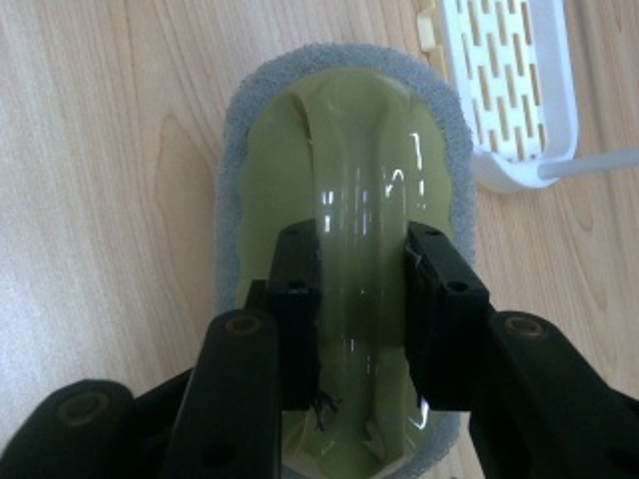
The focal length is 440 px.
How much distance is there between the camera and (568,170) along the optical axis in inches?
7.66

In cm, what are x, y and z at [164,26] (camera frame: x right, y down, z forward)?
(-6.0, -8.2, 16.6)

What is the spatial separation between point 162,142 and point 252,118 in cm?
6.9

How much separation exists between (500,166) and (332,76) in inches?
5.06

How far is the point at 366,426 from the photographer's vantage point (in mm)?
91

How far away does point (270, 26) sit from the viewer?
18.3cm

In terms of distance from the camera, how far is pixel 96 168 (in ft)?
0.51

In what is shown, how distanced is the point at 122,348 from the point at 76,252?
1.53 inches

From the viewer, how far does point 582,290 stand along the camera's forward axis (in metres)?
0.26

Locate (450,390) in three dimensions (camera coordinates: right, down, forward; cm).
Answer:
(2.4, 2.8, 8.0)

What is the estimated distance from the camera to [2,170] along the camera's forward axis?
14.5 centimetres

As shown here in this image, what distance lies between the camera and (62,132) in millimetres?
152

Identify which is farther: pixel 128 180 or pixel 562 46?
pixel 562 46

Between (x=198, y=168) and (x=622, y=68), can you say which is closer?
(x=198, y=168)

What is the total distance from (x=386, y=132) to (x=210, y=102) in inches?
3.97

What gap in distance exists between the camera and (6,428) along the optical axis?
0.14 metres

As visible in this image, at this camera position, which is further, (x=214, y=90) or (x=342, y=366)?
(x=214, y=90)

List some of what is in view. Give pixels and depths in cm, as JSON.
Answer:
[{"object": "white rack", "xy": [516, 90], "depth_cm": 22.3}, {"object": "scrubber", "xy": [346, 162], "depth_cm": 9.5}]
